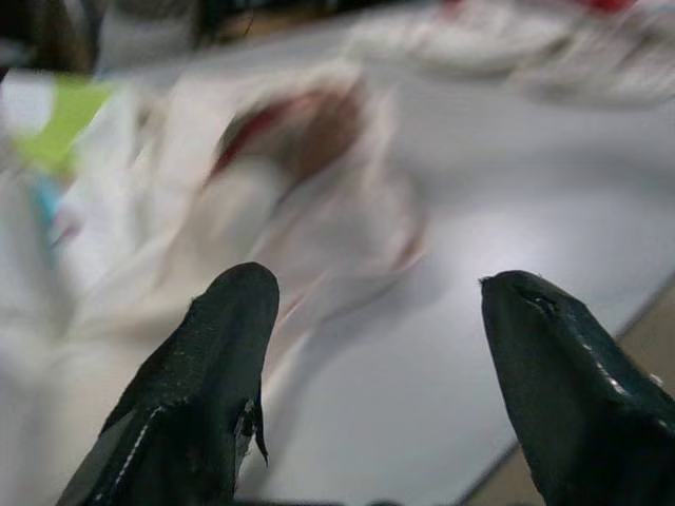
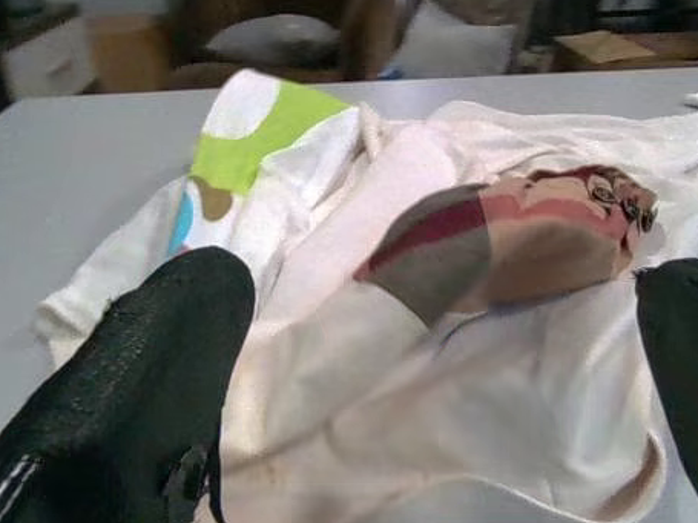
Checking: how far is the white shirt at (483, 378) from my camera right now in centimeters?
Approximately 22.0 centimetres
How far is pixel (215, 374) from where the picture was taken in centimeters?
Approximately 8.8 centimetres
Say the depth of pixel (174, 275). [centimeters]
Approximately 8.6 centimetres
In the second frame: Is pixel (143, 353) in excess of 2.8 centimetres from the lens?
Yes
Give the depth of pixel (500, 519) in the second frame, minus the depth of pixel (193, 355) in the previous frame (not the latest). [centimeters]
15.1 centimetres
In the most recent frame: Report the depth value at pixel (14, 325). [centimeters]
Approximately 33.9 centimetres
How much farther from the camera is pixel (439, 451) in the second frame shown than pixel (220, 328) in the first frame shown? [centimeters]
15.1 centimetres
